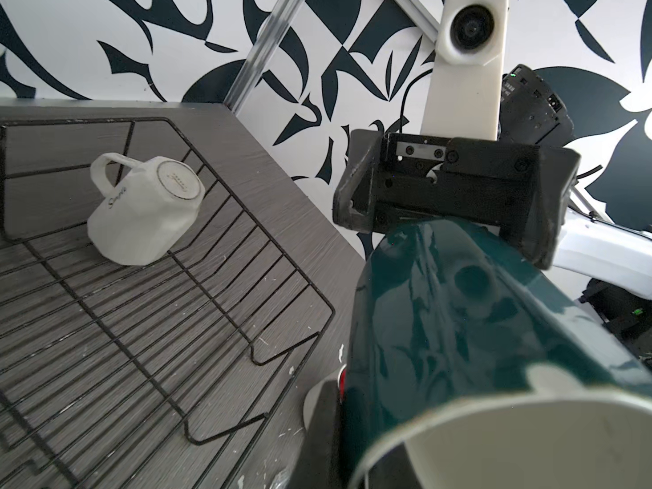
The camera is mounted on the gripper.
What's the range from the camera to pixel [373, 193] in mm? Digits only.

207

Next: the white mug or pixel [388, 46], which is closer to the camera?

white mug

